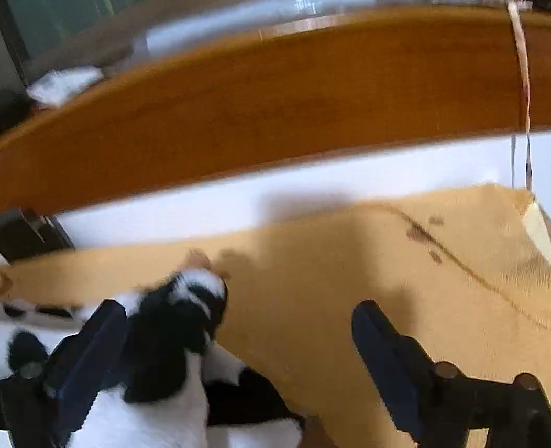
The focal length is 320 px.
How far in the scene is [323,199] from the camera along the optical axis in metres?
0.291

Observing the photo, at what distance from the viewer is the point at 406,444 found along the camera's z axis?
5.23 inches

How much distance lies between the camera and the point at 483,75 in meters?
0.195

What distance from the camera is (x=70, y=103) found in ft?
0.742

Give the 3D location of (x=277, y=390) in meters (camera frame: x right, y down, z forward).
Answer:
(0.003, 0.099, 0.175)

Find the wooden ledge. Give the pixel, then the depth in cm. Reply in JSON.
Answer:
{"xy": [286, 108], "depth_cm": 23.3}

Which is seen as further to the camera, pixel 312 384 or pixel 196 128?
pixel 196 128

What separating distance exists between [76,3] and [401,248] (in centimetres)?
43.5

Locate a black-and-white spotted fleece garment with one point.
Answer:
(150,412)

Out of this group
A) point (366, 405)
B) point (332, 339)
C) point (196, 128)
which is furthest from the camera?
point (196, 128)

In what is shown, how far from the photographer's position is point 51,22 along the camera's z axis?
26.9cm

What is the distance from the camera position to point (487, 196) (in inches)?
9.45

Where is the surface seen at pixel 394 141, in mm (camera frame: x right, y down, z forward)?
(99, -66, 247)

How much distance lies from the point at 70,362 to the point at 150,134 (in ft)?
0.733

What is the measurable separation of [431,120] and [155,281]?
0.882 feet

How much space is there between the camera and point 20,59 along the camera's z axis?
0.919ft

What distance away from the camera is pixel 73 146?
0.847ft

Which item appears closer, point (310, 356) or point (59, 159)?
point (310, 356)

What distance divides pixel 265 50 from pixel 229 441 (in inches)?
9.22

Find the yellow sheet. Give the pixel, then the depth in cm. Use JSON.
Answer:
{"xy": [470, 317], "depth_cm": 17.7}
